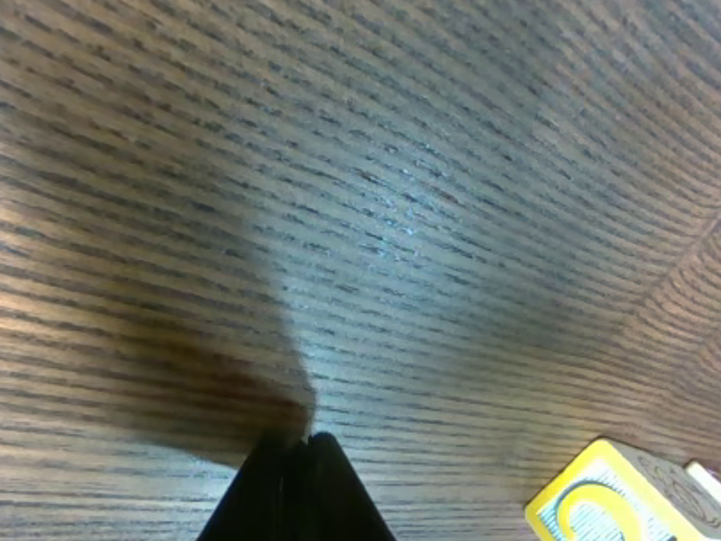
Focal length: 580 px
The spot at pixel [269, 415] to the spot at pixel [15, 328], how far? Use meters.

0.042

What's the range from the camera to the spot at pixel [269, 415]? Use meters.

0.093

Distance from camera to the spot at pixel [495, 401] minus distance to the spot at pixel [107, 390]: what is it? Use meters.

0.043

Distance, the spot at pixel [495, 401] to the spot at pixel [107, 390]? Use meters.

0.075

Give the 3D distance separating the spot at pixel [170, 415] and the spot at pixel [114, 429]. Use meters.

0.008

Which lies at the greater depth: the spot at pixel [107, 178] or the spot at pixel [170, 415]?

spot at pixel [170, 415]

